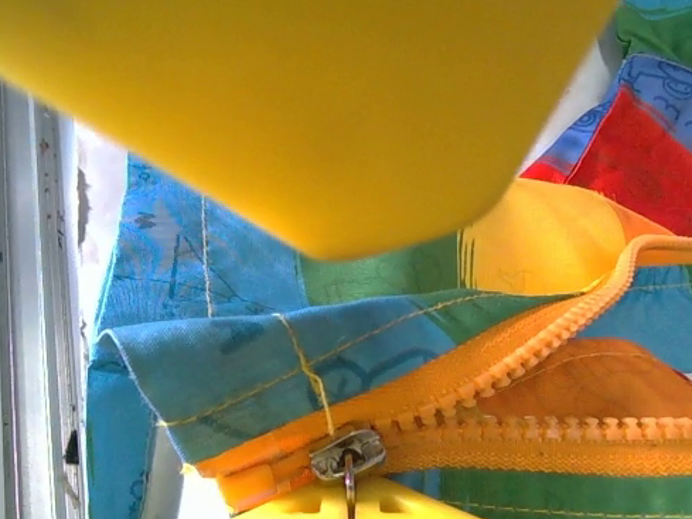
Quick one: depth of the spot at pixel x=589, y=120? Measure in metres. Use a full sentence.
The spot at pixel x=589, y=120 has a depth from the camera of 0.224 m.
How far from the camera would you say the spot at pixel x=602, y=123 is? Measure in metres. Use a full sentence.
In camera coordinates, the spot at pixel x=602, y=123 has a depth of 0.220 m.
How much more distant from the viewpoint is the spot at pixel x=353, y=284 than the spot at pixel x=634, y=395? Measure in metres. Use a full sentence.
Depth-wise, the spot at pixel x=353, y=284 exceeds the spot at pixel x=634, y=395 by 0.024 m.
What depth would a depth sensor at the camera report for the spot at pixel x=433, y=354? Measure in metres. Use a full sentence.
The picture puts the spot at pixel x=433, y=354 at a depth of 0.099 m.
